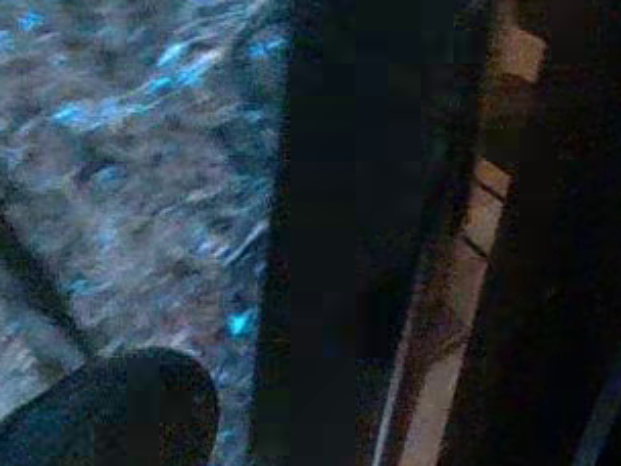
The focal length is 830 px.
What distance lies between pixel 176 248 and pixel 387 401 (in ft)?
0.116

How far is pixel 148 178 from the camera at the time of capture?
109mm

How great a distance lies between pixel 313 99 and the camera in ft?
0.306

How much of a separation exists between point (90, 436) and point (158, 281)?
0.046 metres

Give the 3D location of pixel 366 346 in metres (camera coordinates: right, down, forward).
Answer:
(0.007, 0.014, 0.099)

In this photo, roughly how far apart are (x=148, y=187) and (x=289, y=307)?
0.024m

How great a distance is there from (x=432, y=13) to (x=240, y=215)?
0.040 metres

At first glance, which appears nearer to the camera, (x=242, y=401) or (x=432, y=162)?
(x=432, y=162)

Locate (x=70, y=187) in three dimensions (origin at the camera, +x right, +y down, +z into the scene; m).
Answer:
(-0.031, -0.006, 0.113)

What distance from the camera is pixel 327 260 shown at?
98 millimetres

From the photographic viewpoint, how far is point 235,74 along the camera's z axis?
10.0 centimetres

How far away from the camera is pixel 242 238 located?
0.361ft

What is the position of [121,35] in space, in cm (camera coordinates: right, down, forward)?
(-2.2, -2.3, 10.3)

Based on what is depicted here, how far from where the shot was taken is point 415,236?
0.088 meters

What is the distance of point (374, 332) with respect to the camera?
97mm

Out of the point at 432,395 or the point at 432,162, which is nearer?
the point at 432,162

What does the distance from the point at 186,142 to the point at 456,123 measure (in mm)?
38

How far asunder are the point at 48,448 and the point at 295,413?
0.048 metres

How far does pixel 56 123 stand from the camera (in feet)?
0.365

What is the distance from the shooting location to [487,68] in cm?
8.1
